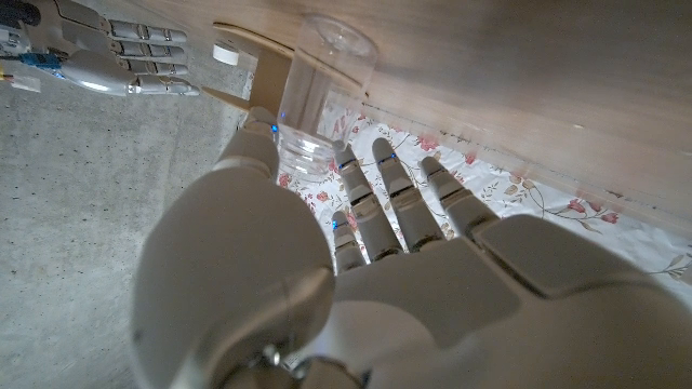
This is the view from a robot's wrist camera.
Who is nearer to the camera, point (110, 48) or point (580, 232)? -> The closer one is point (110, 48).
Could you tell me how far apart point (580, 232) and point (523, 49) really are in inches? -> Approximately 23.7 inches.
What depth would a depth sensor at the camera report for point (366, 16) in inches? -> It's about 4.0 inches away.
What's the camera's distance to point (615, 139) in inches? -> Maybe 4.8 inches.
